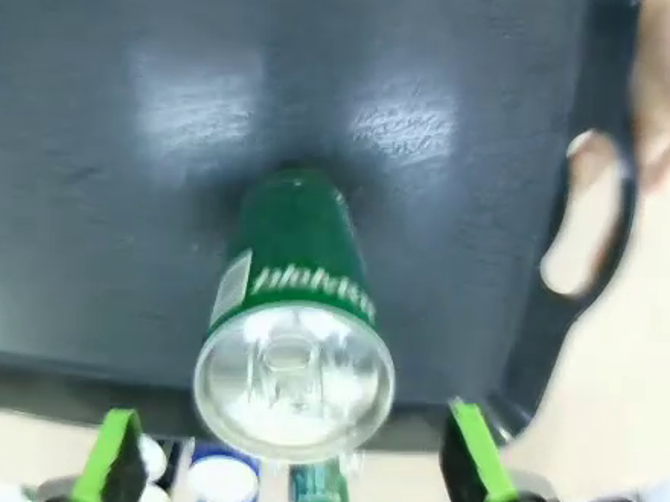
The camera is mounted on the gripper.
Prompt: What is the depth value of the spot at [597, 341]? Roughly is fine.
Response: 0.52 meters

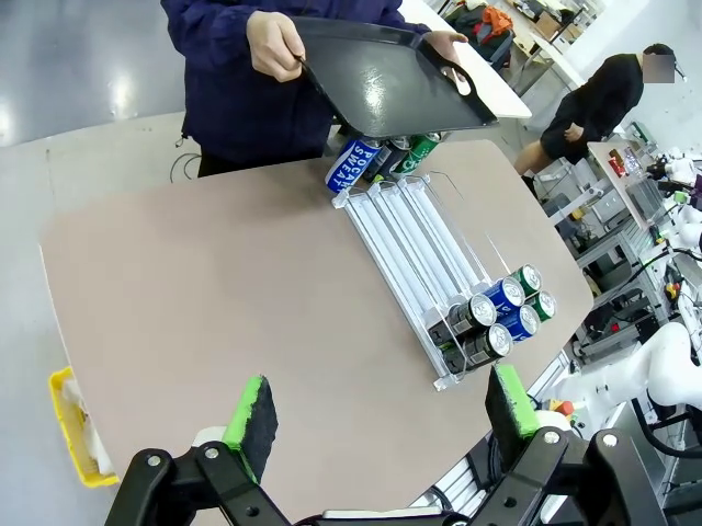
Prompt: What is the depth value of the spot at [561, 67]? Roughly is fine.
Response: 2.80 meters

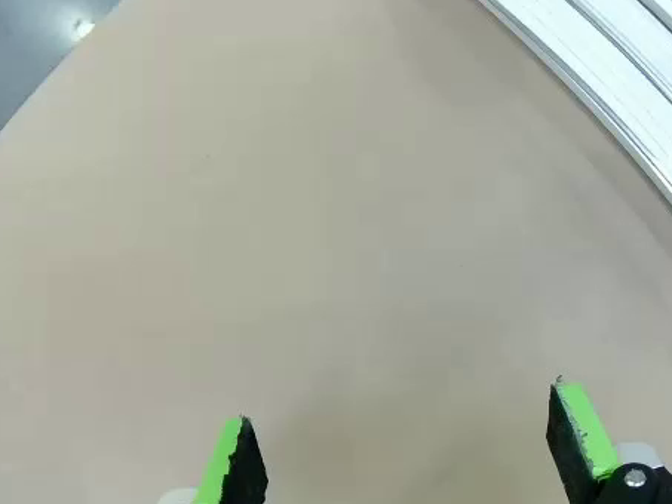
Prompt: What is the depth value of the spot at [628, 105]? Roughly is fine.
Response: 0.23 meters

